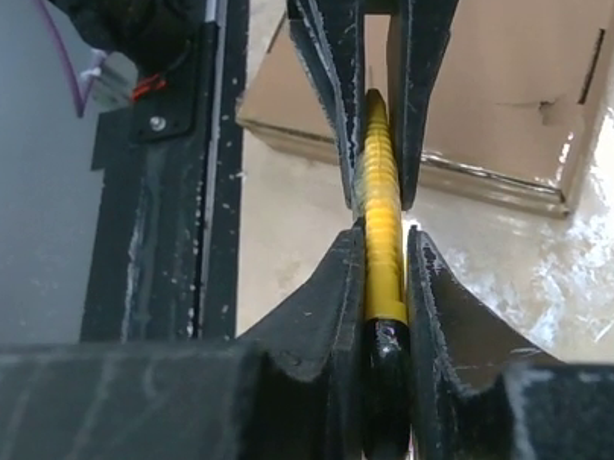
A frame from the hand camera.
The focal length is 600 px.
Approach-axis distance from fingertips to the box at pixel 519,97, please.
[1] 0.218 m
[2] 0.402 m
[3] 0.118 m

1

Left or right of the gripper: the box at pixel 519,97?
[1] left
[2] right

2

